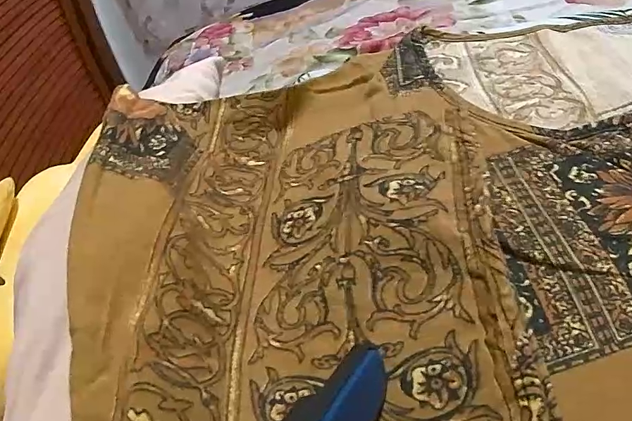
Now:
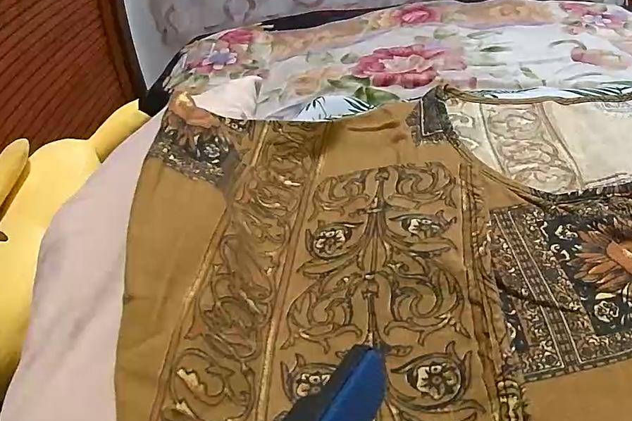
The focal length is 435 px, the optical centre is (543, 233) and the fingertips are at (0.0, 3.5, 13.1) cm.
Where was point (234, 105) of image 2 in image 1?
[189, 89]
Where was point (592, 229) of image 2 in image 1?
[613, 167]
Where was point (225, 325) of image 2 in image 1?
[176, 347]
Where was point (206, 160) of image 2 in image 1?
[150, 154]
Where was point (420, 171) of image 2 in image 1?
[398, 124]
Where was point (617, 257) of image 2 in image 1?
out of view
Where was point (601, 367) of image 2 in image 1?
out of view
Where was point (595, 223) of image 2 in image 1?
[616, 159]
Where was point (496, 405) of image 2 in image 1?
[515, 410]
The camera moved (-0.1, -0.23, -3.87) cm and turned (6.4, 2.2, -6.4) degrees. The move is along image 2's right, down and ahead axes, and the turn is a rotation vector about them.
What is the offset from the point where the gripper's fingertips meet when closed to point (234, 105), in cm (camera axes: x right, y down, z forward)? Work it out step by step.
Same point in image 1: (189, 89)
Lens distortion: too large to triangulate
Depth ~ 21.4 cm
Right of the camera ~ -19.5 cm
Down from the camera ~ -8.1 cm
From the fingertips = (right, down, depth) - fingertips = (-19.5, -8.1, 21.4) - (0.0, 3.5, 13.1) = (-19.5, -11.6, 8.3) cm
If I closed now, would that point be between the fingertips? no
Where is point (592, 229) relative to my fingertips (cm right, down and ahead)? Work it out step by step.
Same point in image 1: (613, 167)
Lens distortion: small
Without the rotation = (613, 167) rotated by (-6.4, -2.2, 6.4) degrees = (600, 223)
Parallax in x = 600 - 592 = 8 px, too small to triangulate
Depth ~ 20.1 cm
Right of the camera = (x - centre x) * depth / focal length = (592 - 543) * 20.1 / 435 = 2.3 cm
Down from the camera = (y - centre y) * depth / focal length = (229 - 233) * 20.1 / 435 = -0.2 cm
From the fingertips = (right, down, depth) - fingertips = (2.3, -0.2, 20.1) - (0.0, 3.5, 13.1) = (2.3, -3.7, 7.0) cm
If I closed now, would that point be between the fingertips? no
